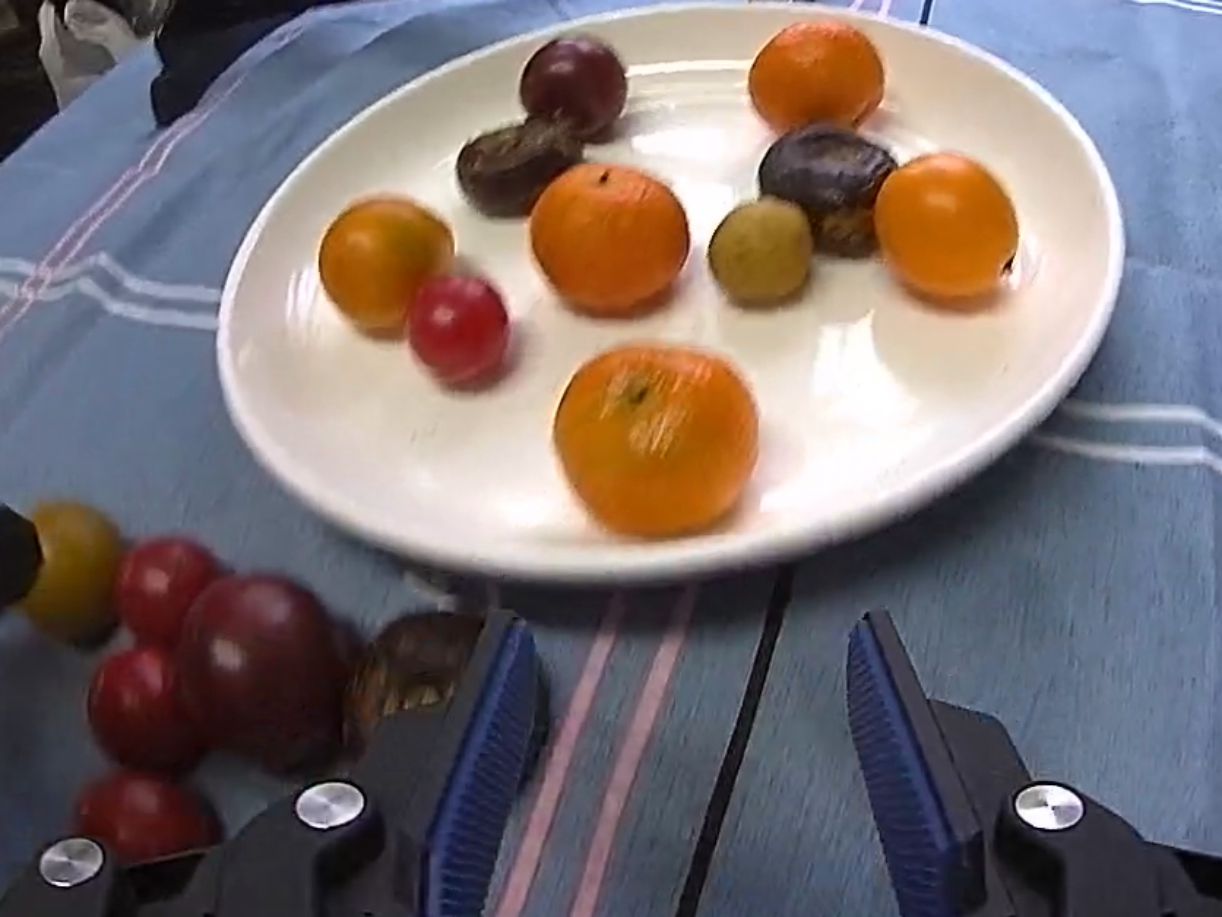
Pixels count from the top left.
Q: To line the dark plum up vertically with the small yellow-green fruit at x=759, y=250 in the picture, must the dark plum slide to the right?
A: yes
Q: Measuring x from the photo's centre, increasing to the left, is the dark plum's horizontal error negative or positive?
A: positive
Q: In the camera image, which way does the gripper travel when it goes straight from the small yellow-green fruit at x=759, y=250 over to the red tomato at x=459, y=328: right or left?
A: left
